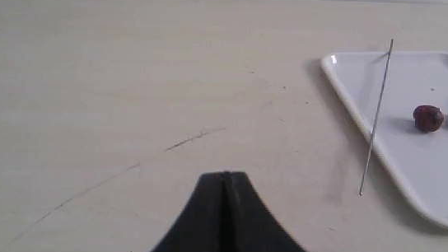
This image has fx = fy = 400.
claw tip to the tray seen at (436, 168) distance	0.324 m.
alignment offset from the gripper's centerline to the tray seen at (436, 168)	Right 0.198 m, down 0.122 m.
